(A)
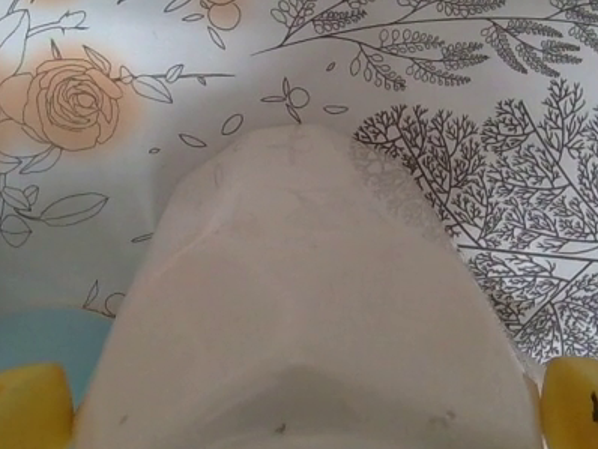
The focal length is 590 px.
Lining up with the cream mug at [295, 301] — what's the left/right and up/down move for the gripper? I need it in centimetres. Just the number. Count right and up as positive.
[-0.2, 2.4]
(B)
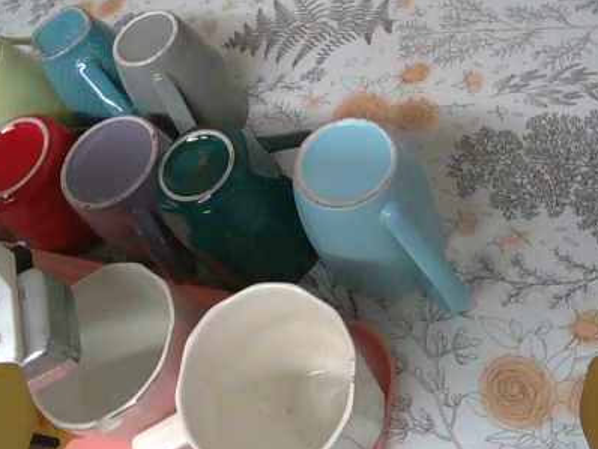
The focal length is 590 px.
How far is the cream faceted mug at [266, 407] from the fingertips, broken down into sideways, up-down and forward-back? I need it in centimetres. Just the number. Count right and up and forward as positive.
[-1.7, -18.0, 16.1]
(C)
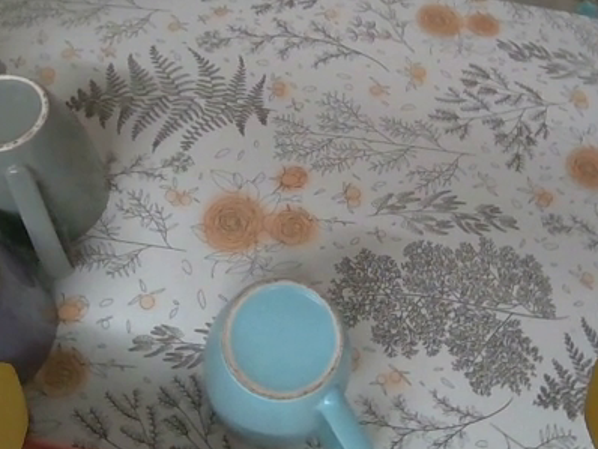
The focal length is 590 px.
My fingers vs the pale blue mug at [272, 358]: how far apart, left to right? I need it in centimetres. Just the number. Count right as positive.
-1.2
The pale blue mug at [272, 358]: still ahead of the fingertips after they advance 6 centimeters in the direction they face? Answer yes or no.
yes
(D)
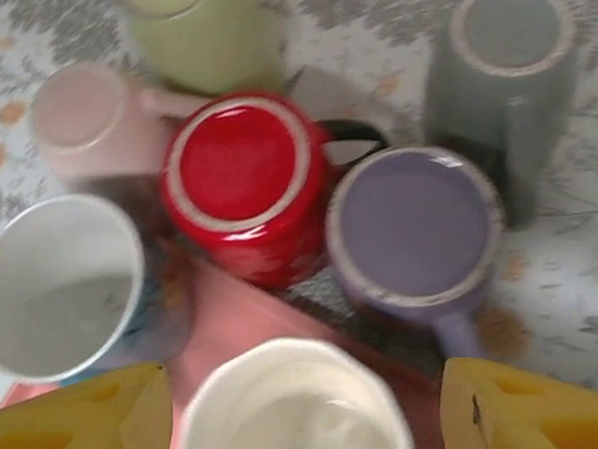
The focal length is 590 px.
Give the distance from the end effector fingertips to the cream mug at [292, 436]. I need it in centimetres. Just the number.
22.2
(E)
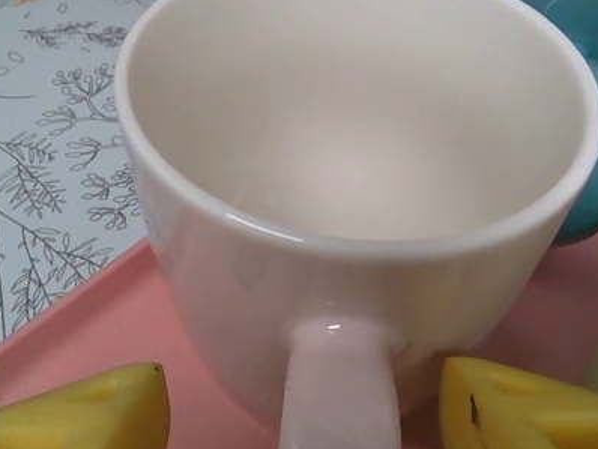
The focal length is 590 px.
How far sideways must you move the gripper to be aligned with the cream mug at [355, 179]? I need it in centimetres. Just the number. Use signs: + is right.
1.3
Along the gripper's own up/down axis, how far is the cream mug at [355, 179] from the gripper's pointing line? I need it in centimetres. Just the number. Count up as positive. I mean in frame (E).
0.6
